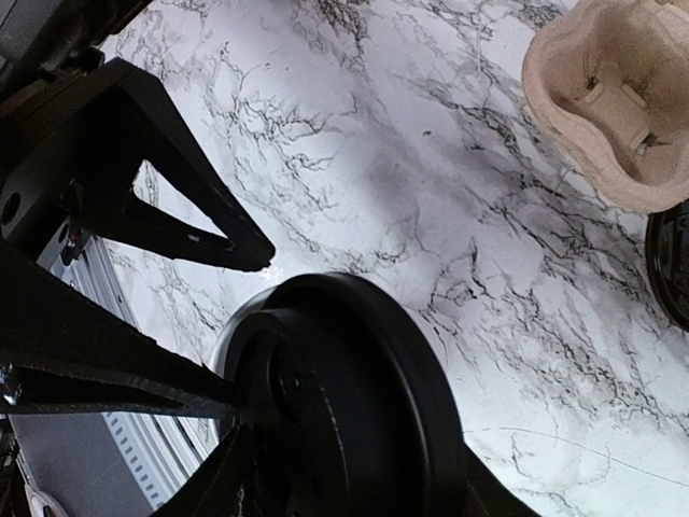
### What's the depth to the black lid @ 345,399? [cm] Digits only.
6.9

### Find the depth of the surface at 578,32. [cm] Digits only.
13.2

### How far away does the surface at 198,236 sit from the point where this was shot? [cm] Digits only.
13.1

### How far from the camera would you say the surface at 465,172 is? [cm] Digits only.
20.3

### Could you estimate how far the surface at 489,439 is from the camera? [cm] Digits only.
18.3

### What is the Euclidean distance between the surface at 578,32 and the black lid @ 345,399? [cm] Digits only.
19.1

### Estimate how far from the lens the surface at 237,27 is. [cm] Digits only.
28.9

